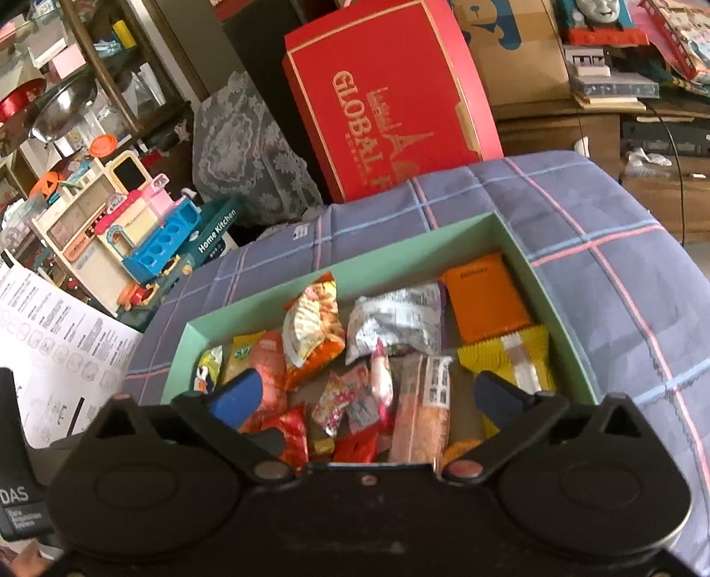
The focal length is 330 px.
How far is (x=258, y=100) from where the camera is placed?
2.852 feet

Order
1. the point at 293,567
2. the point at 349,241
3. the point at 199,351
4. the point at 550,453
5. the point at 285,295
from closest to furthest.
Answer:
the point at 293,567, the point at 550,453, the point at 285,295, the point at 199,351, the point at 349,241

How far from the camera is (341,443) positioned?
0.792 feet

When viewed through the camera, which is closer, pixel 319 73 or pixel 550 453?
pixel 550 453

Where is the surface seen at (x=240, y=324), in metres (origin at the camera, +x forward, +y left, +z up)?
(0.373, 0.151, -0.039)

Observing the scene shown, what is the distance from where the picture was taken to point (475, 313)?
0.262 meters

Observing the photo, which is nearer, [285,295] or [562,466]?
[562,466]

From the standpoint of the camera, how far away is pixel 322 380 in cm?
30.1

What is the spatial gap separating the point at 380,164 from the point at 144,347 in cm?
55.1

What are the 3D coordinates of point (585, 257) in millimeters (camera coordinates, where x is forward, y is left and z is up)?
(275, -217, 35)

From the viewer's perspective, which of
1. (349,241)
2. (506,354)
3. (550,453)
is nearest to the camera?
(550,453)

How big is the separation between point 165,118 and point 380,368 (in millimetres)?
1331

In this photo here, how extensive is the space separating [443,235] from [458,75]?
371 mm

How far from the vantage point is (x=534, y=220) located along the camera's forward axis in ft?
1.104

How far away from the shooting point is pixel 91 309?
0.560m

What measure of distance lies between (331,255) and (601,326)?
1.113 feet

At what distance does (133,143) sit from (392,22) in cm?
100.2

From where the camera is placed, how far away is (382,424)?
0.751ft

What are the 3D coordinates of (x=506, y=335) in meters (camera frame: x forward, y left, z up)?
(0.241, -0.109, -0.034)

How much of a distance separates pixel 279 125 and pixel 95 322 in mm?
689

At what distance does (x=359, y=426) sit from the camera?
0.796 feet

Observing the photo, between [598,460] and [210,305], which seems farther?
[210,305]

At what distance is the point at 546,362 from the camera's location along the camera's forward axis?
0.199 m
